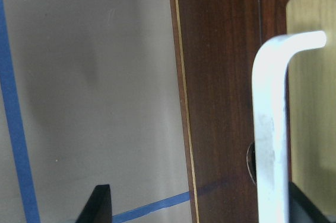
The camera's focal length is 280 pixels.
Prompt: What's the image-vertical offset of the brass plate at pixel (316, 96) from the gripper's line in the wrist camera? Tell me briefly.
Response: Roughly 5.8 centimeters up.

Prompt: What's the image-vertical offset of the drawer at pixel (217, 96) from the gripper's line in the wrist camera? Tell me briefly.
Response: Roughly 4.7 centimeters up.

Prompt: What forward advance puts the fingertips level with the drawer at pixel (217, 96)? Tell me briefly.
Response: Around 6.0 centimeters to go.

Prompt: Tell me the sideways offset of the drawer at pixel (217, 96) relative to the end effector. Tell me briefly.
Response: Probably 2.3 centimeters right.

